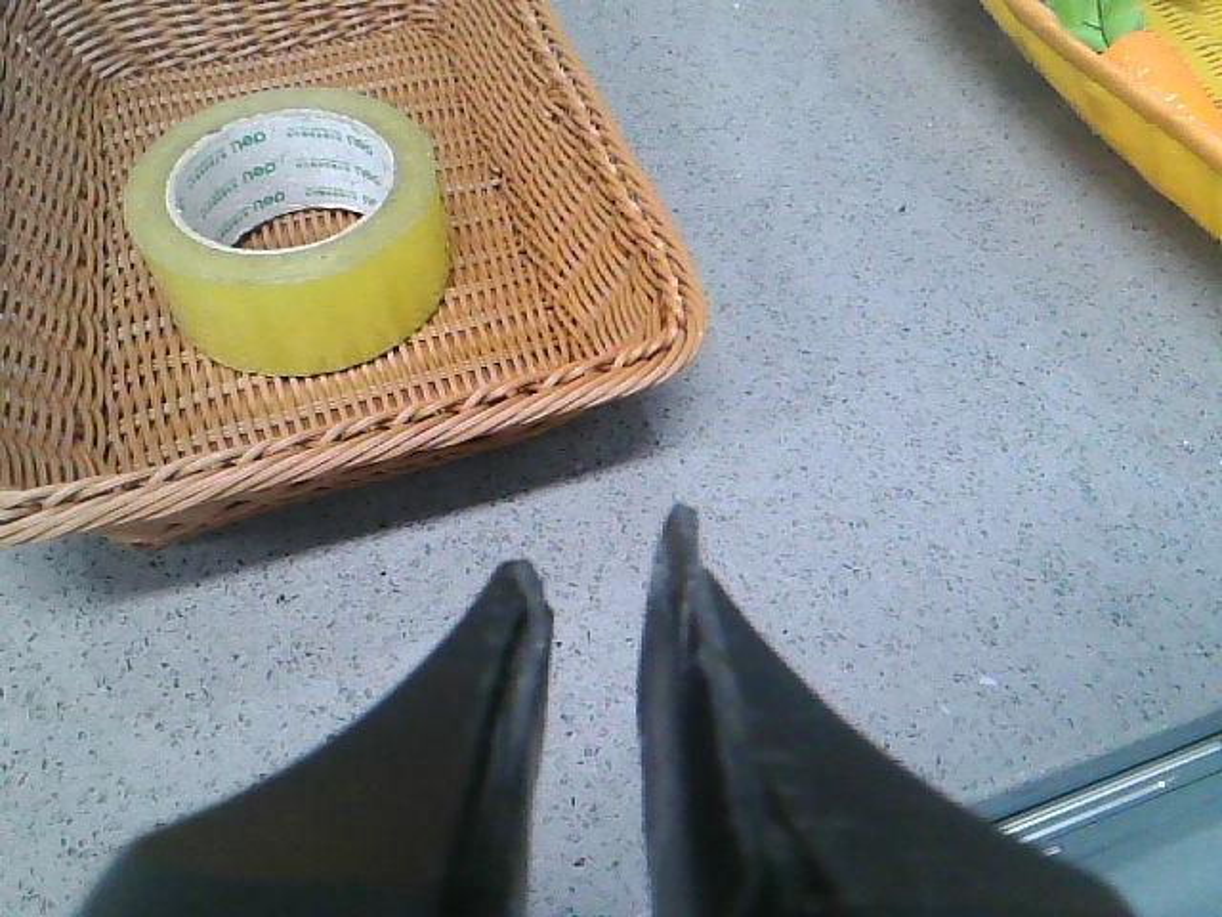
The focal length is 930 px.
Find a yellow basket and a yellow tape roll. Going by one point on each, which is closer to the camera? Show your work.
Yellow basket: at (1173, 151), depth ~ 39.0 cm
Yellow tape roll: at (319, 306), depth ~ 32.8 cm
Comparison: 32.8 < 39.0
Answer: yellow tape roll
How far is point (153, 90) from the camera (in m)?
0.469
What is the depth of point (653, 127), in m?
0.478
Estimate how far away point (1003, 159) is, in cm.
46.2
